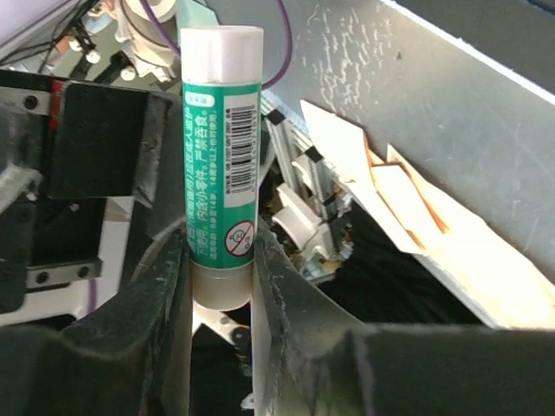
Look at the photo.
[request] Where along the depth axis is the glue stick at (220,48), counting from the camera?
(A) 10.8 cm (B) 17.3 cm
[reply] A
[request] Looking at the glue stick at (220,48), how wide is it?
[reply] 1.8 cm
